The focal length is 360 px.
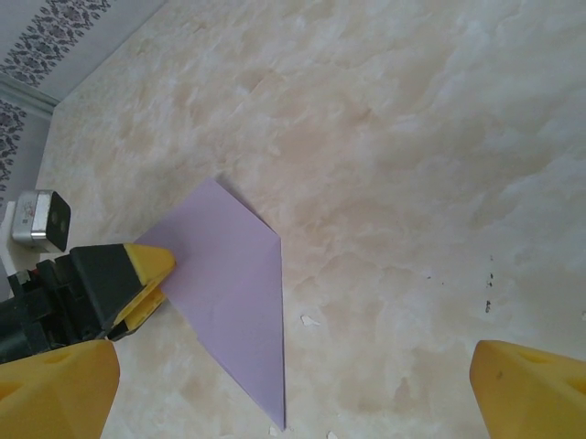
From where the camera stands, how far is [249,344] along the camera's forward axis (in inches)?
10.57

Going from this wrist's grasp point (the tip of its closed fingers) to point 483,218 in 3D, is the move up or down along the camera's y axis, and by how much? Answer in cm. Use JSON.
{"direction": "up", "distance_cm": 3.8}

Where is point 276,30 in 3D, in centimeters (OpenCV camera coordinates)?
(-1.7, -19.3, 35.8)

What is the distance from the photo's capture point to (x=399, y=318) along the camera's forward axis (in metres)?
0.21

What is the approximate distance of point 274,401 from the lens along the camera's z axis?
0.819 ft

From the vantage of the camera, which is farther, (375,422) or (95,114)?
(95,114)

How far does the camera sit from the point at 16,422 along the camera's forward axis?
0.06 metres

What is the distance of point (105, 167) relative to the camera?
0.53m

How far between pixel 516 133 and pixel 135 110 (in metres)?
0.49

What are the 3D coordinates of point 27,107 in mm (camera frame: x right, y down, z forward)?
(-592, -258, 792)

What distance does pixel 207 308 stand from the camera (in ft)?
0.94

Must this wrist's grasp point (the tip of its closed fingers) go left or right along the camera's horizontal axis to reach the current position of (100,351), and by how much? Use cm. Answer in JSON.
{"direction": "left", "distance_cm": 4.7}

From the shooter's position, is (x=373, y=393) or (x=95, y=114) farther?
(x=95, y=114)

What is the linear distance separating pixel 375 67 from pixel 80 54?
2.207 ft

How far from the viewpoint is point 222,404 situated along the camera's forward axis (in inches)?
10.92

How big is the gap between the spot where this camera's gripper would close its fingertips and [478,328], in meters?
0.13

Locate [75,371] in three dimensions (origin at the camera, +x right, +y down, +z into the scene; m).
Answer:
(-0.047, 0.032, 0.077)

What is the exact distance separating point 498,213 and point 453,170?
0.04 m

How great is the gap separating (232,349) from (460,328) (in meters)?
0.16

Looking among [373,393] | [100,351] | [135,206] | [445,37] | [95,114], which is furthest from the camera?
[95,114]

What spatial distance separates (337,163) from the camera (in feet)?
0.88

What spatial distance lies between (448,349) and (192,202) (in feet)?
0.79

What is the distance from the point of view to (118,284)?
249 millimetres

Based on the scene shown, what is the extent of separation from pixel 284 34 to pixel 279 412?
33.0 cm

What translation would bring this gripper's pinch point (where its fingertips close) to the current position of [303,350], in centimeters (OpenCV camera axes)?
(0.6, 5.2, 15.3)

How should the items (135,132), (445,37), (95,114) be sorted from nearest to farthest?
1. (445,37)
2. (135,132)
3. (95,114)
